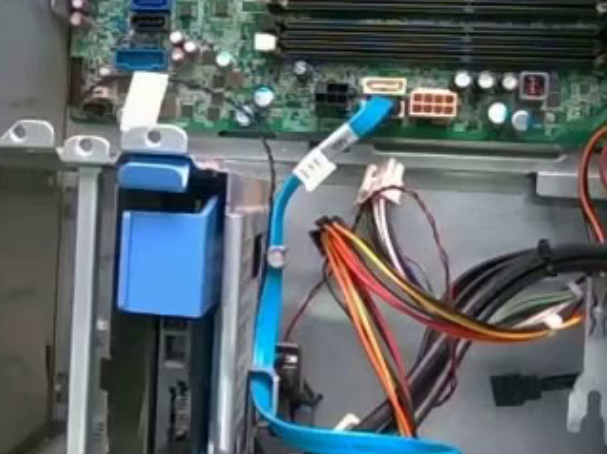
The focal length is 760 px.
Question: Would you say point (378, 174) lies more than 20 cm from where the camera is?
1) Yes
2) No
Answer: 1

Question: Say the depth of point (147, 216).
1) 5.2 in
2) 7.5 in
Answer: 2

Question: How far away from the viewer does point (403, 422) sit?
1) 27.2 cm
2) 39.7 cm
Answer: 1

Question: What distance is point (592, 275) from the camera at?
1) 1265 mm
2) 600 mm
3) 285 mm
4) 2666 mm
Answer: 3

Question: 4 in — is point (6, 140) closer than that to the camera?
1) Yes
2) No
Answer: 2

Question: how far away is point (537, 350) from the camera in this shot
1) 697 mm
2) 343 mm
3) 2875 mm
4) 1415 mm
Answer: 2

